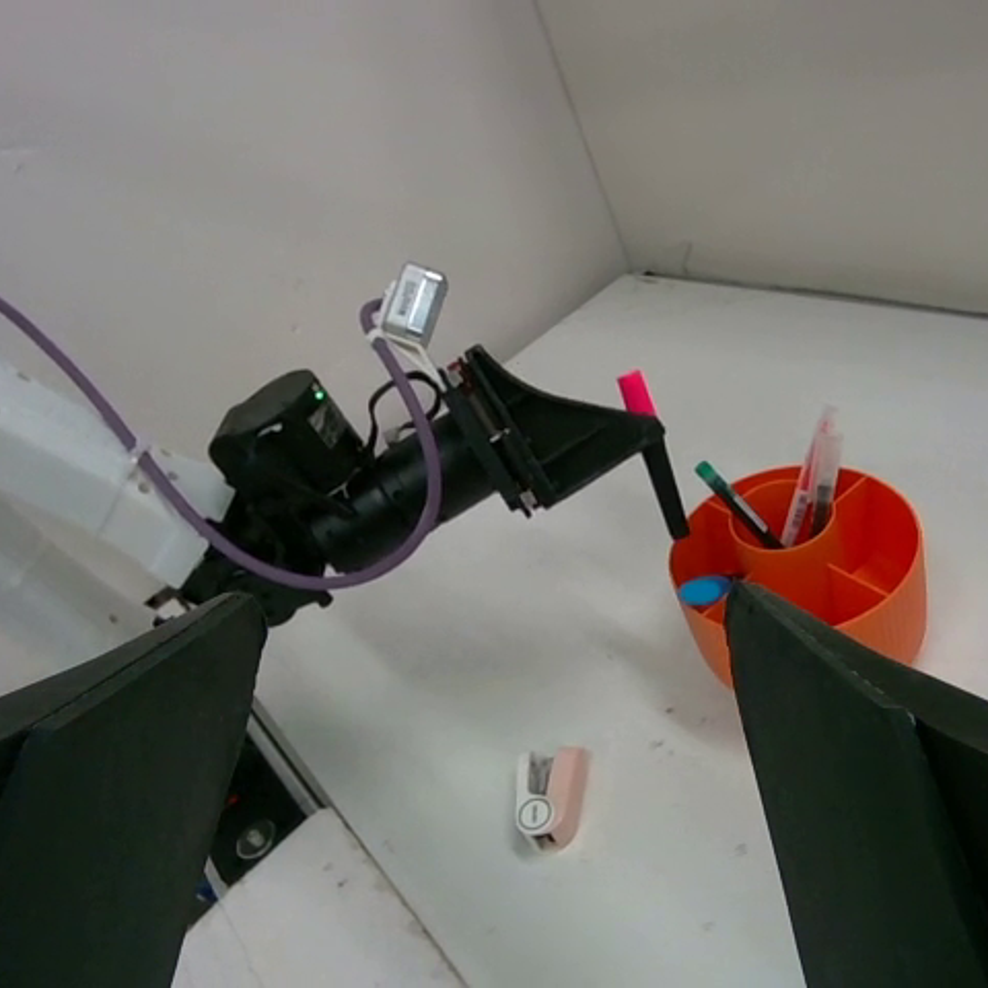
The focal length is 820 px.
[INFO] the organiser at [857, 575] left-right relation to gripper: Right.
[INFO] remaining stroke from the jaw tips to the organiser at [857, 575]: 8 in.
